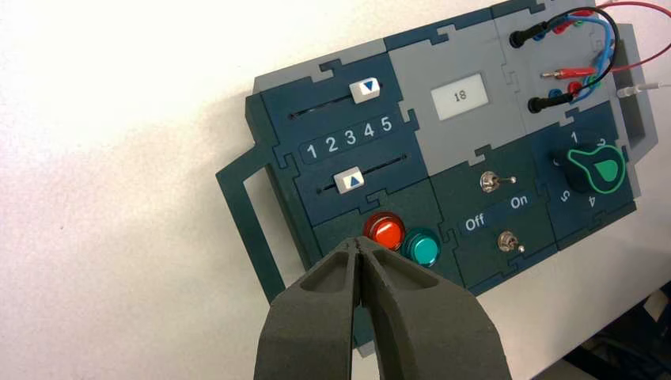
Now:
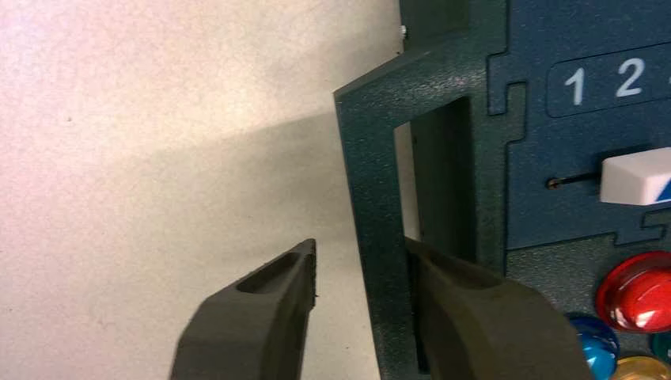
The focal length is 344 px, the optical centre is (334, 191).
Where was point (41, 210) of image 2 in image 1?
[38, 295]
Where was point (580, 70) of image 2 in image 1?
[311, 145]
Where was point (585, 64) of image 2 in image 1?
[311, 142]
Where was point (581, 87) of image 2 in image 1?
[314, 151]
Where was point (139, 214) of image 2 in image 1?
[112, 282]
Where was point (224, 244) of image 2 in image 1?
[174, 290]
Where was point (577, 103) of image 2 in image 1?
[315, 157]
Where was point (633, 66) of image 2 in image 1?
[331, 140]
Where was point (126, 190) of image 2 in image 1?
[102, 266]
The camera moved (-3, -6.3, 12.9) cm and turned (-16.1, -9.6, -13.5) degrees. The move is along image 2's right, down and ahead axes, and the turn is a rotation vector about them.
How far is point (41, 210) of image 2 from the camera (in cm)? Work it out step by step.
In image 1: (38, 295)
Lens distortion: small
Without the rotation = (38, 295) rotated by (16.1, 9.6, 13.5) degrees = (127, 134)
Shift in x = 127 - 41 = 86 px
Pixels from centre = 127 - 334 = -207 px
Depth = (focal length * move right - pixels from centre * move ahead) / shift = (344 * (-3) - (-207) * 12.9) / 86 = (-1032 - (-2670.3)) / 86 = 1638.3 / 86 = 19.1 cm
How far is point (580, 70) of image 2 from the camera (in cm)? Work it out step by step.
In image 1: (311, 145)
Lens distortion: small
Without the rotation = (311, 145) rotated by (16.1, 9.6, 13.5) degrees = (394, 43)
Shift in x = 394 - 580 = -186 px
Pixels from centre = 394 - 334 = 60 px
Depth = (focal length * move right - pixels from centre * move ahead) / shift = (344 * (-3) - 60 * 12.9) / (-186) = (-1032 - 774) / (-186) = -1806 / (-186) = 9.7 cm
